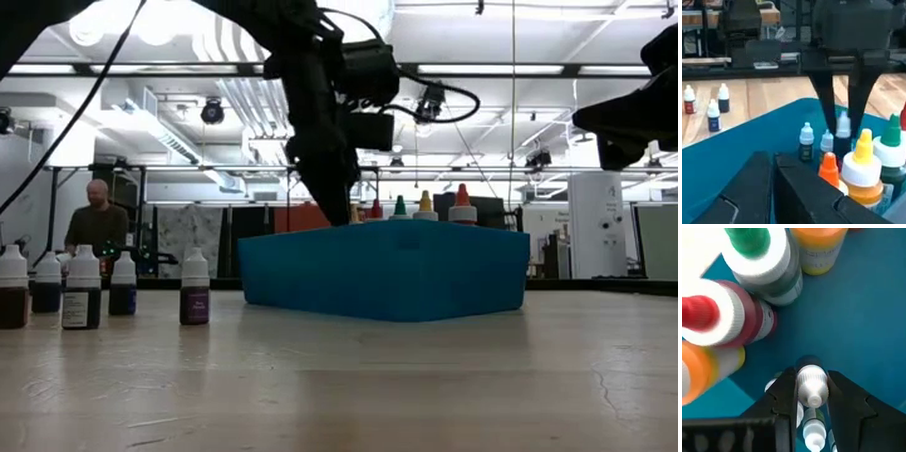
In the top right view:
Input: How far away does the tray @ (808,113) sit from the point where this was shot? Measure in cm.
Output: 46.0 cm
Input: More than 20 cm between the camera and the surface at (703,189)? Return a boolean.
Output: true
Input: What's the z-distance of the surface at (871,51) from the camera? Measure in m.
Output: 0.312 m
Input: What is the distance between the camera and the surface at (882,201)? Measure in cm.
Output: 27.5 cm
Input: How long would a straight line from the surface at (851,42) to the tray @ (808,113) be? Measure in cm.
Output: 19.6 cm
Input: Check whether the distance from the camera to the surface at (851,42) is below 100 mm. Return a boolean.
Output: false
